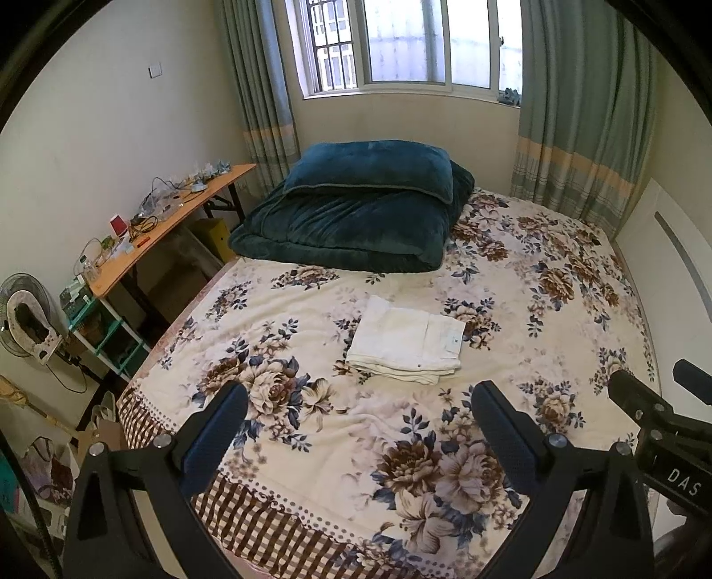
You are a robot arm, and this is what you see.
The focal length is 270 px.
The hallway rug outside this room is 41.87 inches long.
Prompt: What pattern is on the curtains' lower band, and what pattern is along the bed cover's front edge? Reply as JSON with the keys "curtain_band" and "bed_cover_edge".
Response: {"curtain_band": "horizontal stripes", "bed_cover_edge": "checks"}

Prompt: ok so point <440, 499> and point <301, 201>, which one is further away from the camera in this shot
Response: Point <301, 201>

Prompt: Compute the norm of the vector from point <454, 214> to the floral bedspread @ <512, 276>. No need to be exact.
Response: 0.34 m

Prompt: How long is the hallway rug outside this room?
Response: The hallway rug is 41.87 inches long.

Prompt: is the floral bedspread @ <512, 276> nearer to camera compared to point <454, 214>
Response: Yes

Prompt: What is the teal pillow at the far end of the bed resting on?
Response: The teal pillow is resting on a folded teal quilt.

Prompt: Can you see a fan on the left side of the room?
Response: Yes, there is one.

